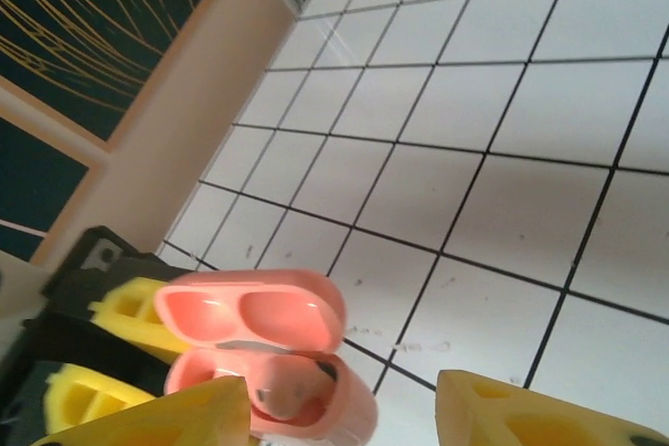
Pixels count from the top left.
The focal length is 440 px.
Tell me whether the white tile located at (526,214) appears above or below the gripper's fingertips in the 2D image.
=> above
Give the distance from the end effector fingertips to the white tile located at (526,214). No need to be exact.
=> about 12 inches
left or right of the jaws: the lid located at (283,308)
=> left
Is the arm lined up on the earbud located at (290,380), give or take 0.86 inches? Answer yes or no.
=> yes
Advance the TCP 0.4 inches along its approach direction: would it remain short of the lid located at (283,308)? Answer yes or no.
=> yes
